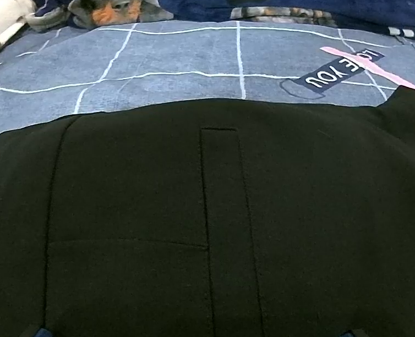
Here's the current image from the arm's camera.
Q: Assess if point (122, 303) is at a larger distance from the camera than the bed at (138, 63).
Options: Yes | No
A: No
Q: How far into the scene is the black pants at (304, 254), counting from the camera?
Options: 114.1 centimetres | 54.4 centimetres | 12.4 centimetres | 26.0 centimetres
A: 12.4 centimetres
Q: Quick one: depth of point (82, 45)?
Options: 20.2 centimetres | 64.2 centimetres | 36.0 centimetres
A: 36.0 centimetres
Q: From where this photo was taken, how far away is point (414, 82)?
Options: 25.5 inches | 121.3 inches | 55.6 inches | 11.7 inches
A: 11.7 inches
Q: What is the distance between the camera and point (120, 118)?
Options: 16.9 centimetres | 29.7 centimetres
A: 16.9 centimetres
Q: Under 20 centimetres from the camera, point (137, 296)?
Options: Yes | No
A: Yes
